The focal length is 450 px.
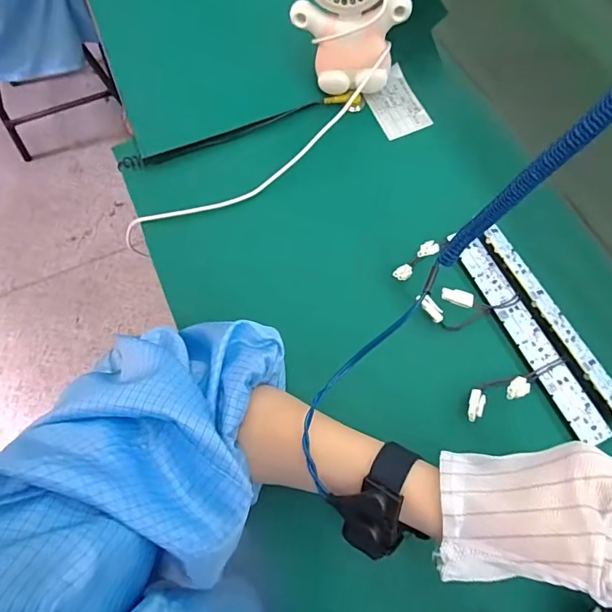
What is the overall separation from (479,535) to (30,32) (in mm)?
1331

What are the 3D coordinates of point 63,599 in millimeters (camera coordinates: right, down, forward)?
(-93, 112, 188)

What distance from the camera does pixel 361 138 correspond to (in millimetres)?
444

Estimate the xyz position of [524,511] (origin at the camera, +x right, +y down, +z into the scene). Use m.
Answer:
(0.105, 0.098, 0.224)

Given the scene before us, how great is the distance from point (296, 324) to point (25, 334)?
3.538ft

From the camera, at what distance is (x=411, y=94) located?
0.462m

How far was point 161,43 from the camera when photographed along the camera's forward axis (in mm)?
731

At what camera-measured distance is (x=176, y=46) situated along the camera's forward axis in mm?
739

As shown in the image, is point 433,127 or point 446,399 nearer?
point 446,399

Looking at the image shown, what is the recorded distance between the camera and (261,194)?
0.430m

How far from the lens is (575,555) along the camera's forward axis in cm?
20.6

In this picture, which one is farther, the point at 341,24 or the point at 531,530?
the point at 341,24

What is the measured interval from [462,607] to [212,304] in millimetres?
300

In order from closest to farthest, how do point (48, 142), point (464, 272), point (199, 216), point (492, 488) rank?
point (492, 488) < point (464, 272) < point (199, 216) < point (48, 142)

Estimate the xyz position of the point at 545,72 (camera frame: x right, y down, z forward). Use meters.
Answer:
(0.250, -0.245, 0.447)

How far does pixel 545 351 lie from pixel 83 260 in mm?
1281

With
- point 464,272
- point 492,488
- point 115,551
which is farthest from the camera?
point 464,272

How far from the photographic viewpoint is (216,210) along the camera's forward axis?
425 millimetres

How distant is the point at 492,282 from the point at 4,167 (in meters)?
1.528

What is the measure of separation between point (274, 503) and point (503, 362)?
205mm

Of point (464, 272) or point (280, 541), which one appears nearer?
point (280, 541)

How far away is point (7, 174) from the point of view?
4.541 feet

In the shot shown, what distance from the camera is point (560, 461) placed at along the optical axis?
0.232 m
